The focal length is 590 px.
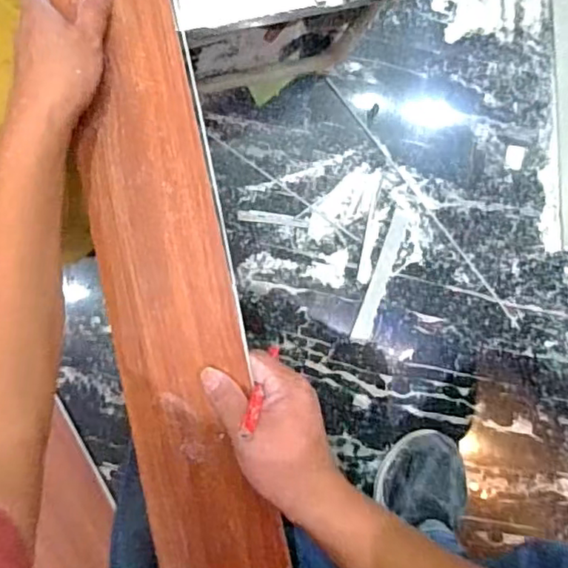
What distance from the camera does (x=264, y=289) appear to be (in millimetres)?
805

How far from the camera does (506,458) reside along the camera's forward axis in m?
0.870

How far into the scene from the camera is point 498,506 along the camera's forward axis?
2.856ft

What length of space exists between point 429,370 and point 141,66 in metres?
0.572

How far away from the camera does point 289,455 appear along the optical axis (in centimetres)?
44.2

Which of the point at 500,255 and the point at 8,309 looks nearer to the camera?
the point at 8,309

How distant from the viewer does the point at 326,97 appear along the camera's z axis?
79.3cm

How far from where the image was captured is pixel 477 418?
33.78 inches

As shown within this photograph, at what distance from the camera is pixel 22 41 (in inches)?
16.99

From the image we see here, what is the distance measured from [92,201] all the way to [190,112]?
0.113m

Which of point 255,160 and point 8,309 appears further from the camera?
point 255,160

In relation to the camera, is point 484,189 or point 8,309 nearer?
point 8,309

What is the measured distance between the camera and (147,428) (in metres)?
0.507

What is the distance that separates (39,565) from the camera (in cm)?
81.3

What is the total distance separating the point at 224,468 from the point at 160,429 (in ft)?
0.199

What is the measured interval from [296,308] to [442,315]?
7.95 inches

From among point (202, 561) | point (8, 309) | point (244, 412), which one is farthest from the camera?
point (202, 561)

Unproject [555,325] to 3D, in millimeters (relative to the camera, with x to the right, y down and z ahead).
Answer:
(372, 49, 861)

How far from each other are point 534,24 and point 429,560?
0.721 metres

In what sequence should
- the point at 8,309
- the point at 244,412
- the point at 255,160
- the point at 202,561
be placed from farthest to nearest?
the point at 255,160 > the point at 202,561 > the point at 244,412 > the point at 8,309

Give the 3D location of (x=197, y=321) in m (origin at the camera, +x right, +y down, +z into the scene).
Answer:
(-0.073, 0.027, 0.489)

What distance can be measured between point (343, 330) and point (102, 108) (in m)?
0.468

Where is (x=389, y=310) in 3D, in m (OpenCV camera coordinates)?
(0.141, 0.029, 0.828)
